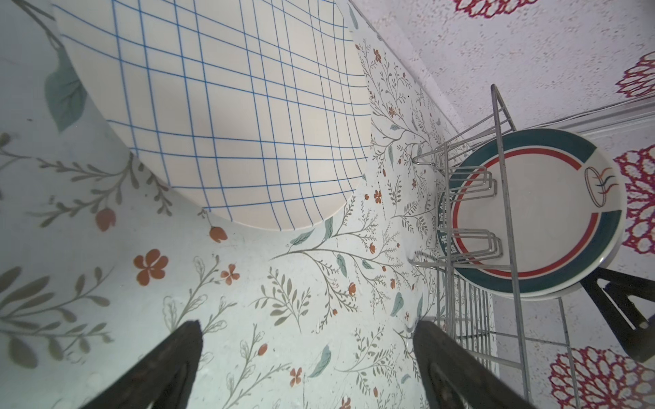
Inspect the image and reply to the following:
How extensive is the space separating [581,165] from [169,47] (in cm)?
38.4

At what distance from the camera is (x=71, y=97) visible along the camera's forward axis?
11.0 centimetres

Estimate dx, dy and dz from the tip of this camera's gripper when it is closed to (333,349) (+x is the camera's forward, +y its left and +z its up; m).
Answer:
(0.103, -0.018, -0.069)

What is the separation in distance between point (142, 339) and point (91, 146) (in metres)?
0.094

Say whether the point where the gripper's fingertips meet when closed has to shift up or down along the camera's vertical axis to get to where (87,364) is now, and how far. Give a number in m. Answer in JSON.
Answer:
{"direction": "down", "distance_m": 0.018}

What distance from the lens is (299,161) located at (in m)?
0.194

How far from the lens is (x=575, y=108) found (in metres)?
0.508

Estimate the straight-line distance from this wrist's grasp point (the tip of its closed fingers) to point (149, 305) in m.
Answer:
0.088

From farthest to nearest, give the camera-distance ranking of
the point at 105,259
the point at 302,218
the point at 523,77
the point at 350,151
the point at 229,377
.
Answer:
the point at 523,77, the point at 350,151, the point at 302,218, the point at 229,377, the point at 105,259

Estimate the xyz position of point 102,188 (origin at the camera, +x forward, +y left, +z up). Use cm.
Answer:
(11.3, 10.4, 0.7)

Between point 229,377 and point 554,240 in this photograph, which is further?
point 554,240

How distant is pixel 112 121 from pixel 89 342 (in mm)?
97

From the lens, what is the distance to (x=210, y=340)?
0.447 feet

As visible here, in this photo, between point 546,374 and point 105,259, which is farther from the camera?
point 546,374

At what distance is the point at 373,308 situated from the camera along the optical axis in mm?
243

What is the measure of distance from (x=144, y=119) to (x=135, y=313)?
0.310 feet

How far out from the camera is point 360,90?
263mm

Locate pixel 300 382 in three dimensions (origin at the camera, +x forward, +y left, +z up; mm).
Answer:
(172, 8, -127)

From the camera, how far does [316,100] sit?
218 mm

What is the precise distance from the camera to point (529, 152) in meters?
0.285

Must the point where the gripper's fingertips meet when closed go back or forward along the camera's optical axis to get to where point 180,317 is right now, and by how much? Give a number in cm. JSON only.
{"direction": "forward", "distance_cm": 3.3}

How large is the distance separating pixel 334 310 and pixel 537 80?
0.579m

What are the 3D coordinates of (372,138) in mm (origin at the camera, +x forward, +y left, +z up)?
(287, -76, 75)

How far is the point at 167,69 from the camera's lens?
0.135 m

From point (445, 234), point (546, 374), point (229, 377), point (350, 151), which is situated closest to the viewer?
point (229, 377)

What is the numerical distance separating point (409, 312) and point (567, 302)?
485 mm
